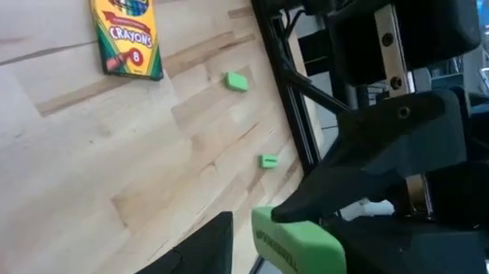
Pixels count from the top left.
1. The direction from the yellow crayon box located at [125, 17] to the bright green block located at [297, 246] in the image: down or up?
down
2. Toward the yellow crayon box located at [125, 17]: does the bright green block located at [297, 246] go closer to the camera or farther from the camera?
farther
3. The bright green block located at [297, 246] is where the yellow crayon box located at [125, 17] has to end up. Which way does it move, left or right?
right
